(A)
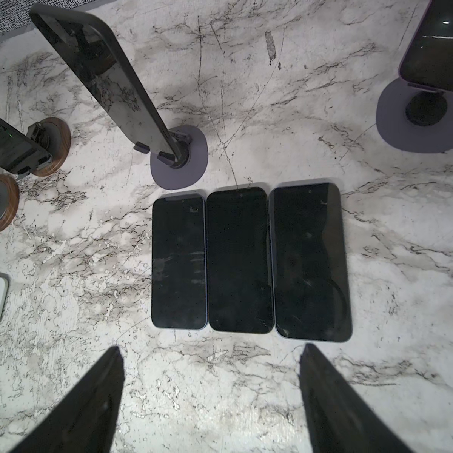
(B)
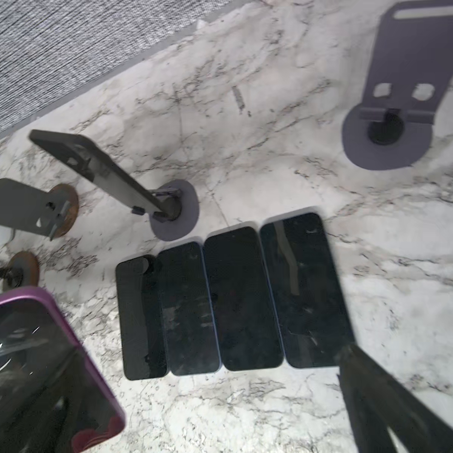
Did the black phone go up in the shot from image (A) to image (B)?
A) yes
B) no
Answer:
B
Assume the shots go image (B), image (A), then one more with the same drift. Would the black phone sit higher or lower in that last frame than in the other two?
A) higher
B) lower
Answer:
A
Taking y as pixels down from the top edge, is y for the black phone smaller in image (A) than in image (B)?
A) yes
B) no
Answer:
A
